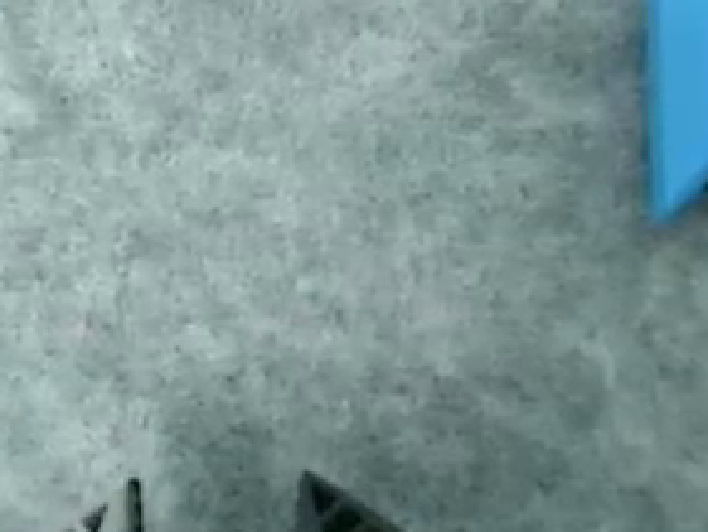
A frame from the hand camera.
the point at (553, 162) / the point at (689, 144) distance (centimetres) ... 1.8
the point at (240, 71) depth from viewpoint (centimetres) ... 16.8
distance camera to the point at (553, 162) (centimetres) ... 16.4
